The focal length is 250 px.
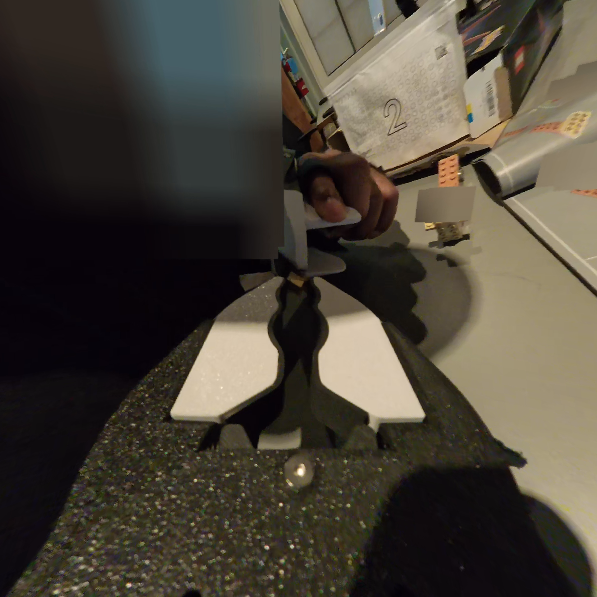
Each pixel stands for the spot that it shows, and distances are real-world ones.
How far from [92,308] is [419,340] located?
23.4cm

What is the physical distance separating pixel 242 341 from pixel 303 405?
0.14 m

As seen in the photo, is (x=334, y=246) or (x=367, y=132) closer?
(x=334, y=246)

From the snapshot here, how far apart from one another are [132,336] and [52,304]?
0.05 meters

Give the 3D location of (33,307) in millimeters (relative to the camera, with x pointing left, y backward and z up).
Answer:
(160, -152, -6)

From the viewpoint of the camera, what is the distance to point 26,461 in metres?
0.14

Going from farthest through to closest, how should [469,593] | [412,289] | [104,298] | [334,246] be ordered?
[334,246] > [412,289] > [104,298] > [469,593]

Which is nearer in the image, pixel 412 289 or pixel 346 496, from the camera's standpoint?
pixel 346 496

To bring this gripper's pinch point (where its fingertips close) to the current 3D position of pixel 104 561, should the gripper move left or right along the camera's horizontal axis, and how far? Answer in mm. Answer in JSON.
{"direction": "left", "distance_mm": 30}

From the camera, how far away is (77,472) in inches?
6.13

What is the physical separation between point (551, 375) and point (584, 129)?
18.3 cm

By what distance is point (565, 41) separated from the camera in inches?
13.63

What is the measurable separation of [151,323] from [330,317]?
18.1cm

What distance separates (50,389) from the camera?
0.512ft

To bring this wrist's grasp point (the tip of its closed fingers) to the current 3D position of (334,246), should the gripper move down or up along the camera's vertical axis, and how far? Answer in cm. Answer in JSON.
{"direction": "up", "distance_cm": 4.1}

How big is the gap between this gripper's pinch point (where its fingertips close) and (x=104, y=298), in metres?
0.15

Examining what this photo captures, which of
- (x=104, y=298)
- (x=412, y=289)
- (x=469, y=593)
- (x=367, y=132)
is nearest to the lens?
(x=469, y=593)

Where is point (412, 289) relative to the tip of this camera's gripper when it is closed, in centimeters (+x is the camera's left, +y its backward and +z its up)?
(-9.8, -7.1, -0.2)

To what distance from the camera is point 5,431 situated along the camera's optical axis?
14.1 cm

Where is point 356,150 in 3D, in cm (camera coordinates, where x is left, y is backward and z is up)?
(-9.4, -40.5, 23.9)

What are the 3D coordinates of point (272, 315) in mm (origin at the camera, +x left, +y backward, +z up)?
(10, -98, -7)

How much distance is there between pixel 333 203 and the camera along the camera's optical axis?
150 millimetres

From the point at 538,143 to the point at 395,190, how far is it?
110 millimetres

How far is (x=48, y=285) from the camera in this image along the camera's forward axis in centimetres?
15.6

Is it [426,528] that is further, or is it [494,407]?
[494,407]

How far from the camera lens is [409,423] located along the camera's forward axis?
63 millimetres

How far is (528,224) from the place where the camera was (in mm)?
185
